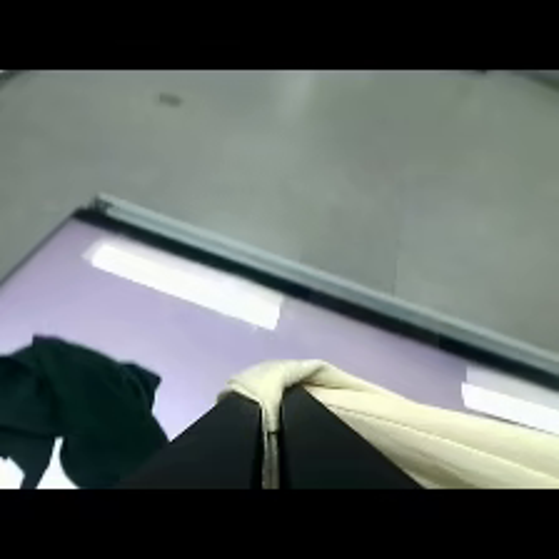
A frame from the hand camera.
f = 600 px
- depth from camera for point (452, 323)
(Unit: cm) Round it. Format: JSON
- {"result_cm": 121}
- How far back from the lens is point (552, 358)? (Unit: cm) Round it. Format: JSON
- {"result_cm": 119}
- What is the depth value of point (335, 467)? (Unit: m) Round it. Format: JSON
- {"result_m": 0.11}
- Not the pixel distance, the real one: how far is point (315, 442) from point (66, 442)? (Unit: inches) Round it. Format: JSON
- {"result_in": 29}
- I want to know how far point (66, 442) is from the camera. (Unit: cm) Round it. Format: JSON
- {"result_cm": 78}
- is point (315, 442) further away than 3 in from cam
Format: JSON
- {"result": true}
